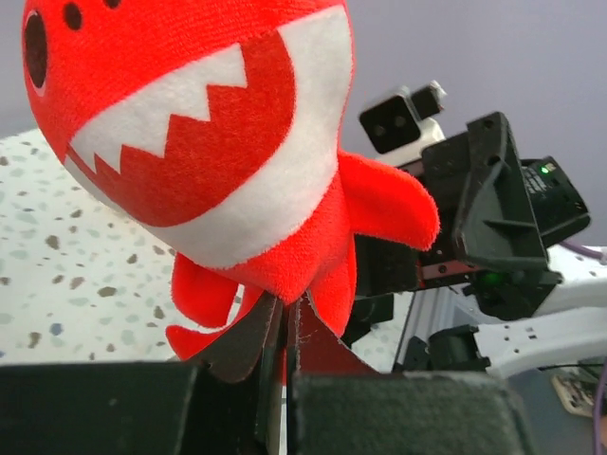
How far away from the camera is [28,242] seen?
0.47 m

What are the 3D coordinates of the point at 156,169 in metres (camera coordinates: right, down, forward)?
(-0.042, -0.017, 0.101)

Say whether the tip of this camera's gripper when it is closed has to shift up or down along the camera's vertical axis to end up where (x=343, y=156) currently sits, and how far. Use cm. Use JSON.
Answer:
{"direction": "up", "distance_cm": 5.2}

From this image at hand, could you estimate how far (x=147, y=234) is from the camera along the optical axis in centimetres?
56.2

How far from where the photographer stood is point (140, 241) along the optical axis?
549 millimetres

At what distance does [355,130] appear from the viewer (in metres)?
0.72

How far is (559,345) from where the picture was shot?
0.44 m

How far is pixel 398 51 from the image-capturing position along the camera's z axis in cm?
62.3

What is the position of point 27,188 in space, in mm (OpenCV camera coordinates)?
(-403, -61, 523)

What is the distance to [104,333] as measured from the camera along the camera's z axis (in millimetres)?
442

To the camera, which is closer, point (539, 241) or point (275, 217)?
point (275, 217)

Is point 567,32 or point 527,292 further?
point 567,32

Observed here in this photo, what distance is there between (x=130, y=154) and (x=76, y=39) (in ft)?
0.10

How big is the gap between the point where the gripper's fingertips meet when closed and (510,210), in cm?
14.6

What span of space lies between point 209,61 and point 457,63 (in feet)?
2.03

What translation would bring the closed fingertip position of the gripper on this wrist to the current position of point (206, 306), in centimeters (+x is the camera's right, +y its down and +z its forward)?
(-4.0, 1.1, 2.4)

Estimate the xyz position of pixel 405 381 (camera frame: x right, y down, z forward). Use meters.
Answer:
(0.009, 0.014, 0.033)

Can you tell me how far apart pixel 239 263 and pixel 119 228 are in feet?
1.63

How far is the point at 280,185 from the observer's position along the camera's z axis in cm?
10.7

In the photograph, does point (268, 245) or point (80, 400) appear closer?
point (80, 400)

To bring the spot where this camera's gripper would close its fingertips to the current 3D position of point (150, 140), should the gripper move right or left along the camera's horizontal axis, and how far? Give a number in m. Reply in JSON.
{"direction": "left", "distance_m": 0.034}

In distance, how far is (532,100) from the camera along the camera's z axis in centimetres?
57.3

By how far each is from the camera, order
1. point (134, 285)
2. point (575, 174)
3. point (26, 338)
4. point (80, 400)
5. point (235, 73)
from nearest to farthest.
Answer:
point (80, 400) < point (235, 73) < point (26, 338) < point (134, 285) < point (575, 174)

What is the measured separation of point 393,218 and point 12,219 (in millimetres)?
545

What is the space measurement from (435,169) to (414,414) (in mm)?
247

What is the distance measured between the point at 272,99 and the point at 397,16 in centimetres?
61.9

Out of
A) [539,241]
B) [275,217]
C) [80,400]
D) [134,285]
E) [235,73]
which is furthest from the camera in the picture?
[134,285]
